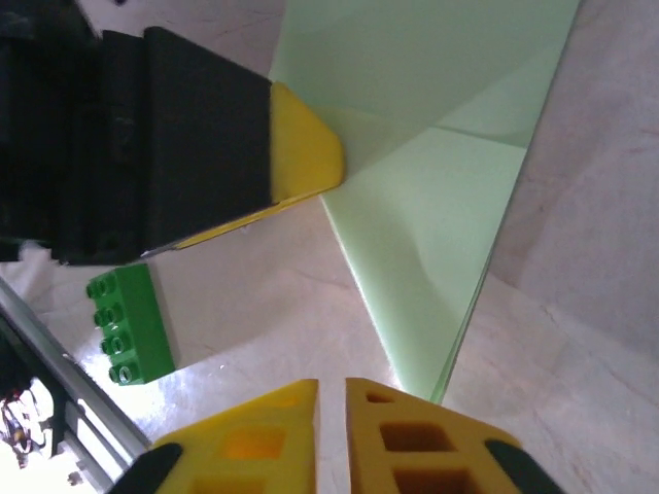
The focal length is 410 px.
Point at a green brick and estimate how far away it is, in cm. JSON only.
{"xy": [127, 316], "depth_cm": 21.2}
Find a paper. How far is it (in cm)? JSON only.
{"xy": [430, 87], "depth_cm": 12.5}
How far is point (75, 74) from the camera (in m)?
0.098
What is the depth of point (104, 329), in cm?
22.5
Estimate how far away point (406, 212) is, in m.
0.135
